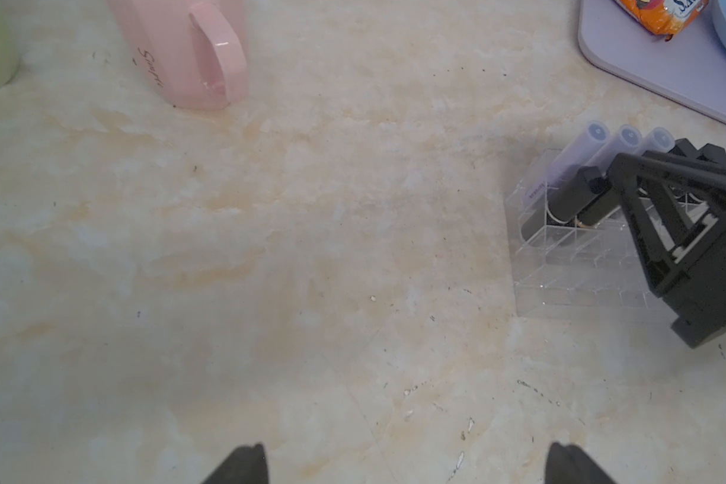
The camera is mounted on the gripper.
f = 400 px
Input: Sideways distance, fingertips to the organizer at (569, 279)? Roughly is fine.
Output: right 14 cm
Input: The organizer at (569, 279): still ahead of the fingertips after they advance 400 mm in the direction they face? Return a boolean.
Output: false
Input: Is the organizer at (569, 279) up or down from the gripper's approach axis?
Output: down
